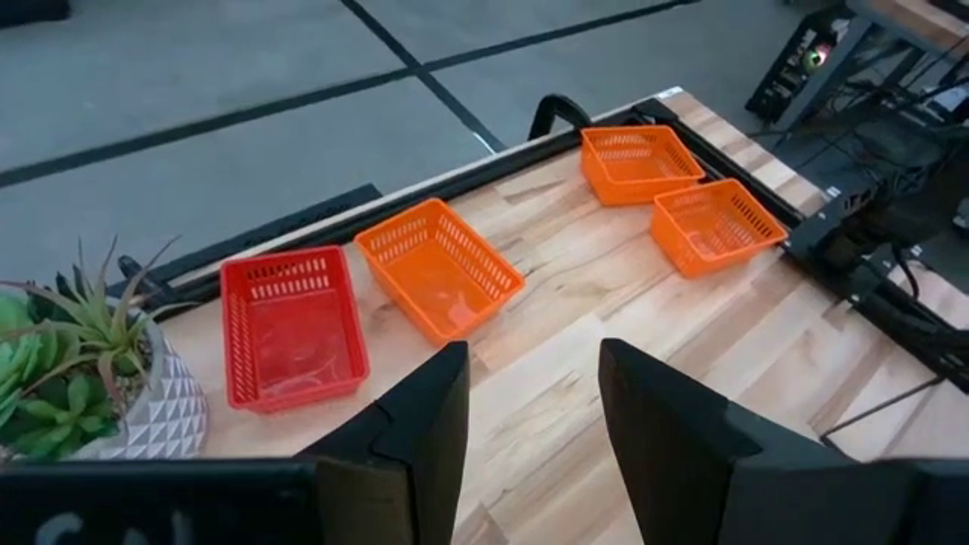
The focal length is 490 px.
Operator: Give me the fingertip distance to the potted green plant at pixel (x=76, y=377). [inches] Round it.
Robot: Approximately 13 inches
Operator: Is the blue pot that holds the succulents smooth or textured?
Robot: The pot is not blue; it is a pale grey or white pot with a textured surface.
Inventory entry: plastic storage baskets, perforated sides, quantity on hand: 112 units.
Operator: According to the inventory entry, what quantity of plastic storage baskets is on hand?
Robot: The inventory entry lists 112 units on hand.
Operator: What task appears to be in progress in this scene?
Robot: Robotic handling of plastic baskets
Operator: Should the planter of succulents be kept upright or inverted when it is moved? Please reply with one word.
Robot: Upright
